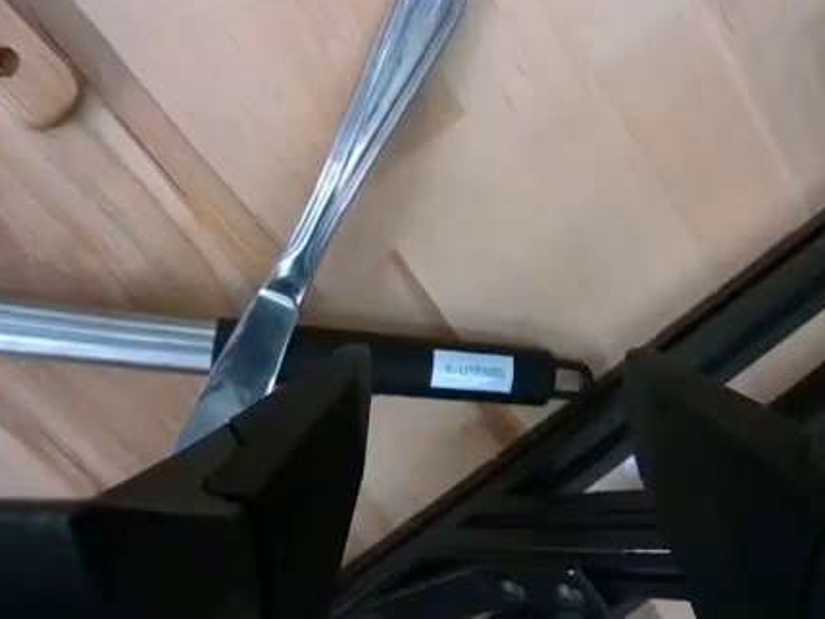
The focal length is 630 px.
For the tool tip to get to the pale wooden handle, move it 13.1 cm to the left, 5.4 cm up and 8.3 cm forward.
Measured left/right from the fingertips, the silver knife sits 1.5 cm to the left.
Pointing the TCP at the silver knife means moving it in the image up.
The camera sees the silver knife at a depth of 18.7 cm.
